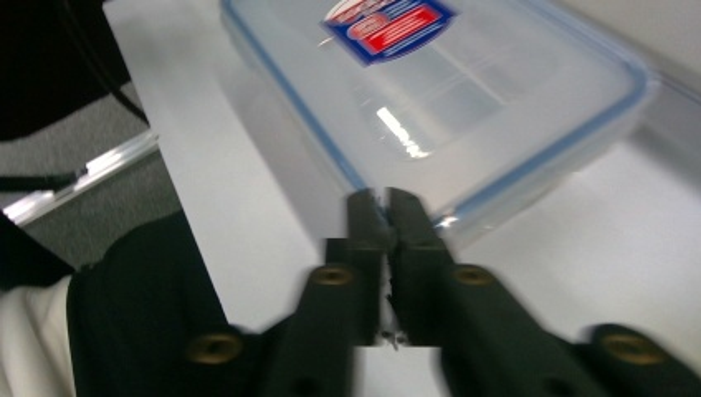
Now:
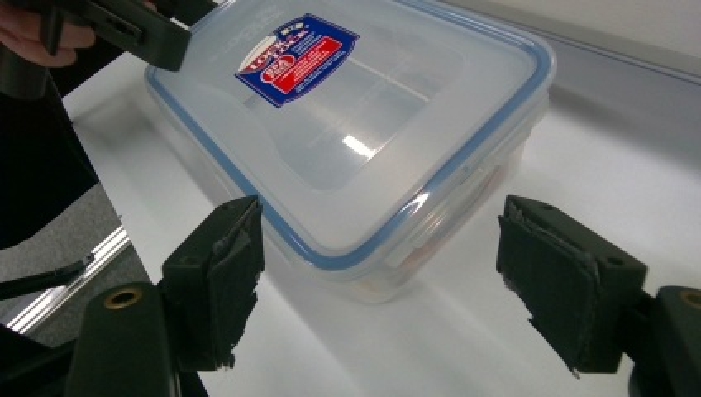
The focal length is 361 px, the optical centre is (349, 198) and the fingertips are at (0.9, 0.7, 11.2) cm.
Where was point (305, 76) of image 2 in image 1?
[395, 42]
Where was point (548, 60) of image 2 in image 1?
[645, 83]
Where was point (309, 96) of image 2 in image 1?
[392, 66]
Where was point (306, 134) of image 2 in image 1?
[385, 104]
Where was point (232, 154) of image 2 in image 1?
[310, 103]
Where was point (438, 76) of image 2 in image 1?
[527, 77]
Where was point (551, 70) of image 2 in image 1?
[646, 94]
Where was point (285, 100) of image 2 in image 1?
[371, 61]
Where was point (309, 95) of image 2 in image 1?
[395, 63]
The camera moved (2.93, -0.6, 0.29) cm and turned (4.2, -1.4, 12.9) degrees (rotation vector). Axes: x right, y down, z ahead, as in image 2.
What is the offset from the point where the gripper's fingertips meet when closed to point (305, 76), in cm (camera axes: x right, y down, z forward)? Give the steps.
Same point in image 1: (395, 42)
Lens distortion: small
With the camera's turn undone = (395, 42) rotated by (-4.2, 1.4, -12.9) degrees = (370, 65)
Disparity in x = 370 - 305 = 65 px
Pixels from centre = 370 - 349 = 21 px
Depth = (focal length * move right - pixels from centre * move ahead) / disparity = (361 * 2.93 - 21 * 0.29) / 65 = (1057.73 - 6.09) / 65 = 1051.64 / 65 = 16.2 cm
Right of the camera = (x - centre x) * depth / focal length = (305 - 349) * 16.2 / 361 = -2.0 cm
Down from the camera = (y - centre y) * depth / focal length = (76 - 198) * 16.2 / 361 = -5.5 cm
From the fingertips = (right, down, depth) - fingertips = (-2.0, -5.5, 16.2) - (0.9, 0.7, 11.2) = (-2.9, -6.2, 5.0) cm
Would the fingertips close on that exact spot? no
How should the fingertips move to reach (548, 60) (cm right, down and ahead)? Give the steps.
Same point in image 1: (645, 83)
Lens distortion: small
With the camera's turn undone = (645, 83) rotated by (-4.2, 1.4, -12.9) degrees = (621, 46)
Disparity in x = 621 - 548 = 73 px
Pixels from centre = 621 - 349 = 272 px
Depth = (focal length * move right - pixels from centre * move ahead) / disparity = (361 * 2.93 - 272 * 0.29) / 73 = (1057.73 - 78.88) / 73 = 978.85 / 73 = 13.4 cm
Right of the camera = (x - centre x) * depth / focal length = (548 - 349) * 13.4 / 361 = 7.4 cm
Down from the camera = (y - centre y) * depth / focal length = (60 - 198) * 13.4 / 361 = -5.1 cm
From the fingertips = (right, down, depth) - fingertips = (7.4, -5.1, 13.4) - (0.9, 0.7, 11.2) = (6.5, -5.8, 2.2) cm
Would the fingertips close on that exact spot? no
